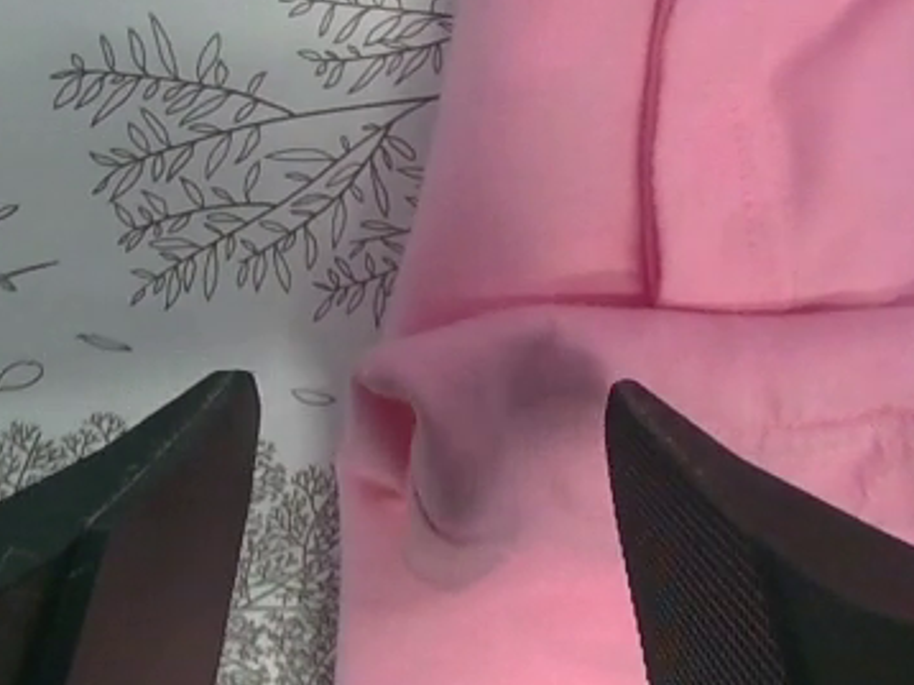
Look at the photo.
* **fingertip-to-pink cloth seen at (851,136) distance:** 8.2 centimeters
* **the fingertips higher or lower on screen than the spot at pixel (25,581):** higher
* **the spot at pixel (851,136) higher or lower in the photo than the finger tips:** higher
